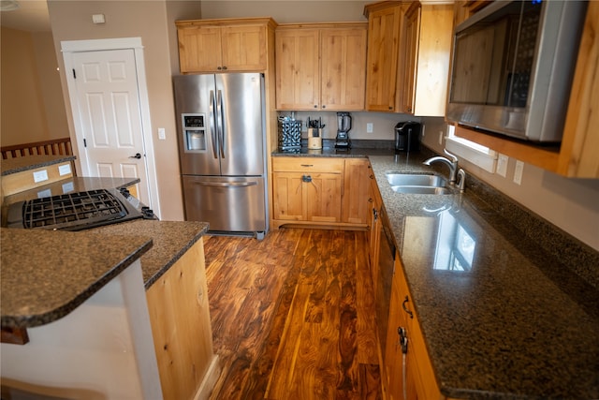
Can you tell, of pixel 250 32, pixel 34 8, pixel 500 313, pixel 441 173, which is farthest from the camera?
pixel 34 8

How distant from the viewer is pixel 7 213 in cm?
174

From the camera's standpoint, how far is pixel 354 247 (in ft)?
11.7

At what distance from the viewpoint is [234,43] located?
357 centimetres

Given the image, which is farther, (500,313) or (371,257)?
(371,257)

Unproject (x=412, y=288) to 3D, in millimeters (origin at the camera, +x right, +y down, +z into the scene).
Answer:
(347, 270, 1075)

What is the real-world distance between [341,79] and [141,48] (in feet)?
6.81

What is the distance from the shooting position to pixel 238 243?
3.73 meters

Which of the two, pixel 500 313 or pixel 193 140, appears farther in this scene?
pixel 193 140

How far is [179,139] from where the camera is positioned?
3732 mm

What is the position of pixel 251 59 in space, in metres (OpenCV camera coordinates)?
(-0.49, -1.44, 3.58)

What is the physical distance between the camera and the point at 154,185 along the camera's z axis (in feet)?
12.8

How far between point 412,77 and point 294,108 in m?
1.58

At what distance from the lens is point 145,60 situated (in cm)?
358

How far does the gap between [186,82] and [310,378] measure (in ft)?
9.62

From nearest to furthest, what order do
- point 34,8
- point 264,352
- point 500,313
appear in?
point 500,313, point 264,352, point 34,8

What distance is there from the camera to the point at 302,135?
169 inches

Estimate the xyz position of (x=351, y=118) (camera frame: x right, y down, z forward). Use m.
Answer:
(0.62, -0.97, 4.16)

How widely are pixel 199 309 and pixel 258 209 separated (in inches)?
84.0

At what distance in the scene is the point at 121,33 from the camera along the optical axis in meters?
3.55

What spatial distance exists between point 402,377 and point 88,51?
4.13 meters

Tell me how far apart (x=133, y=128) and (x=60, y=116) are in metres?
3.89
